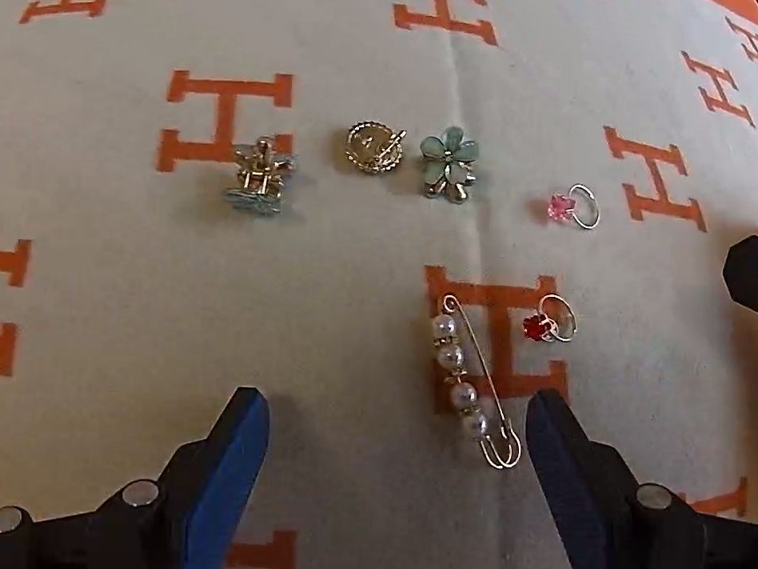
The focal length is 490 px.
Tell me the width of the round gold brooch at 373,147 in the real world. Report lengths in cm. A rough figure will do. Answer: about 2 cm
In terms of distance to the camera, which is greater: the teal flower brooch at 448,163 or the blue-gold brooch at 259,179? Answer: the teal flower brooch
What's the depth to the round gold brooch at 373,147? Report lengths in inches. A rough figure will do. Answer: about 6 in
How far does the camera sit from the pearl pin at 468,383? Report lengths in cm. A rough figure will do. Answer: about 14 cm
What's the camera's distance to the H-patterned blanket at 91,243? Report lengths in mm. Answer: about 131 mm
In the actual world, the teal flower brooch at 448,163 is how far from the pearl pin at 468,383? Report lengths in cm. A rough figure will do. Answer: about 7 cm
